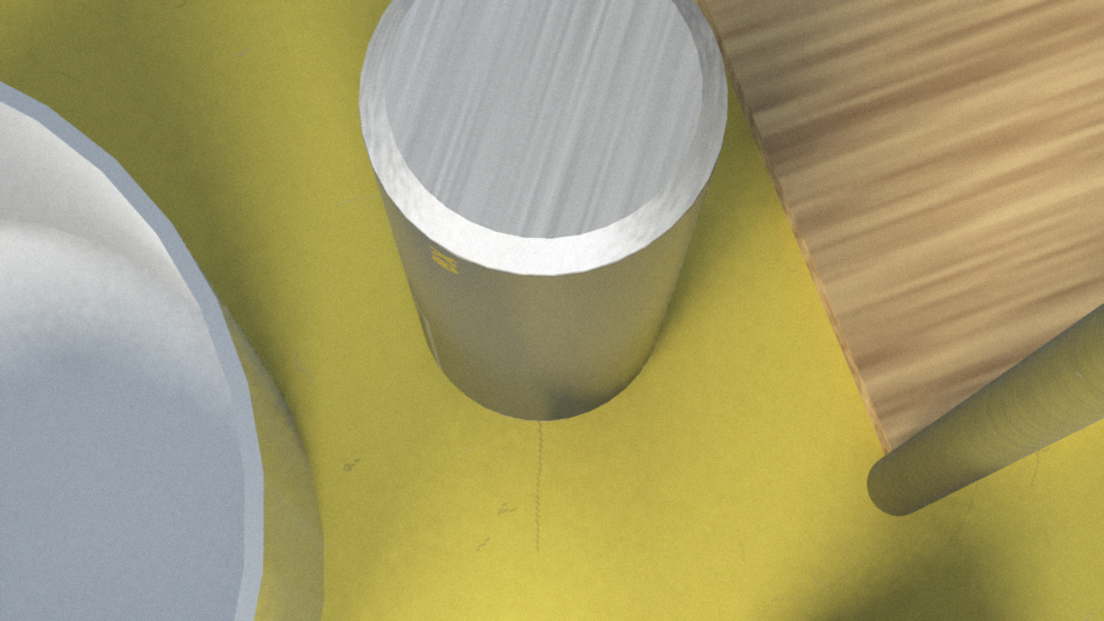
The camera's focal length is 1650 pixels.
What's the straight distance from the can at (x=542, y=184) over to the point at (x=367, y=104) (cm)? roughly 2.8 cm
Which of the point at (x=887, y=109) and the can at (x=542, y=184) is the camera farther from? the point at (x=887, y=109)
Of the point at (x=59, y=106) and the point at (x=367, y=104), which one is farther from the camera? the point at (x=59, y=106)
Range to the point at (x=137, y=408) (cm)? roughly 35.4 cm
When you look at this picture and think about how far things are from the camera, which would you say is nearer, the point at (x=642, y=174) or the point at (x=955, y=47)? the point at (x=642, y=174)
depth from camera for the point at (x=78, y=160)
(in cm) roughly 28.1 cm
